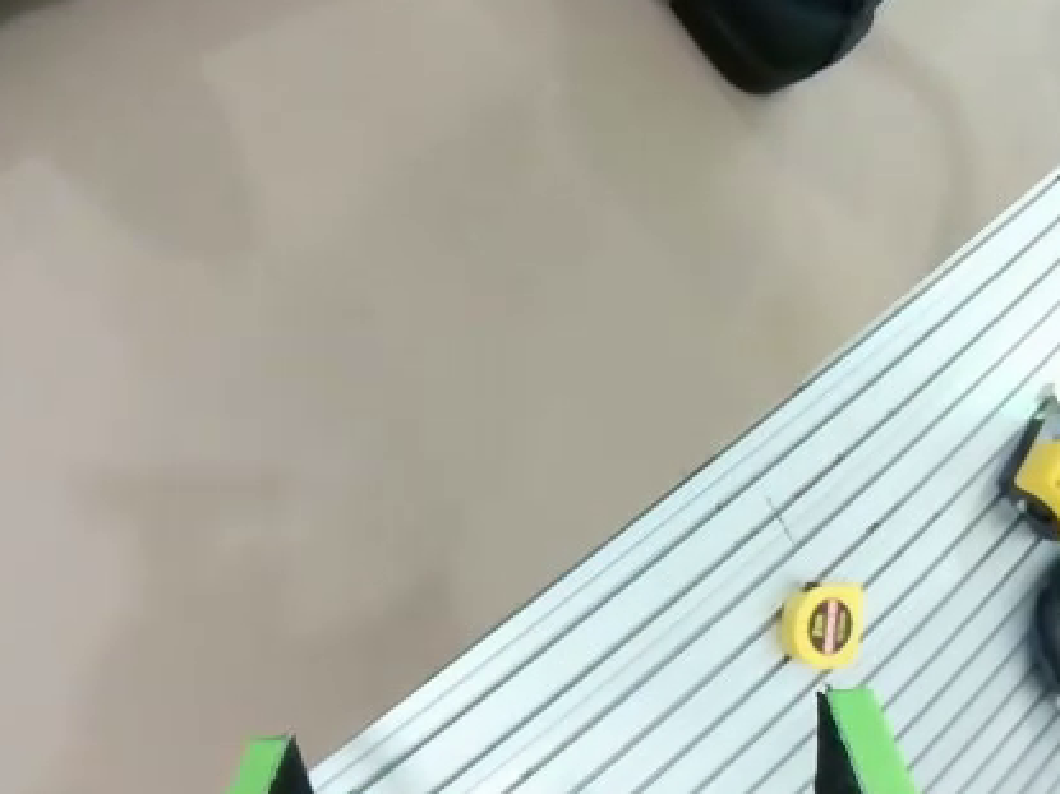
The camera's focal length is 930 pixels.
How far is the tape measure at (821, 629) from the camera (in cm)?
64.6
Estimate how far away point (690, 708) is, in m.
0.610
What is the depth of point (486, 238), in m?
0.420
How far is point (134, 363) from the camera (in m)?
0.365
